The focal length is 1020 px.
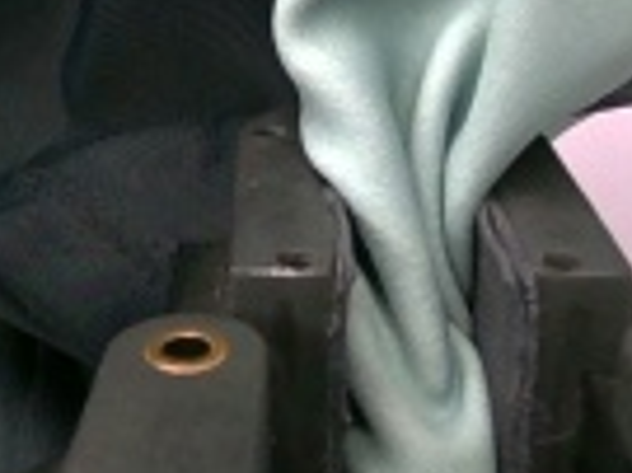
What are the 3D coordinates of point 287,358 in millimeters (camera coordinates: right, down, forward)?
(-2, 9, 81)

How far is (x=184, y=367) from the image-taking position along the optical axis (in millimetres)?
71

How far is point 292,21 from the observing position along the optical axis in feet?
0.29

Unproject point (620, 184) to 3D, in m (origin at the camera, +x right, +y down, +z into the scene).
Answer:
(0.086, -0.015, 0.292)

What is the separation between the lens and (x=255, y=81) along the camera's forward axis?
13.1 centimetres

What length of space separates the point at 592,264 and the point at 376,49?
2.8 cm

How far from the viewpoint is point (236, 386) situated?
0.228 ft

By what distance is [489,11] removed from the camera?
0.297 ft

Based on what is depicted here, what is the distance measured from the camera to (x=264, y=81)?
0.429 ft

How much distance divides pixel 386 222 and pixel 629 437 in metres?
0.03

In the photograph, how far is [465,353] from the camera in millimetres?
92

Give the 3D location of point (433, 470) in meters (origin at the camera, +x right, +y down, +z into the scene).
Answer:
(0.010, 0.020, 0.089)

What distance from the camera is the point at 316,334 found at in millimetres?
80

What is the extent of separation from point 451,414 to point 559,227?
19mm

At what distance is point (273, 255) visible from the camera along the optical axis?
8.1 cm

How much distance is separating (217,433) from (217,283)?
2.5 cm
